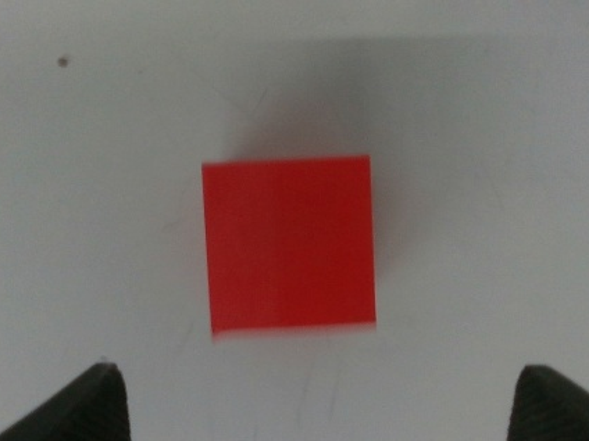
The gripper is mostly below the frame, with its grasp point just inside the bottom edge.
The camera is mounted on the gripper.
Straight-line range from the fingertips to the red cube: 0.06 m.
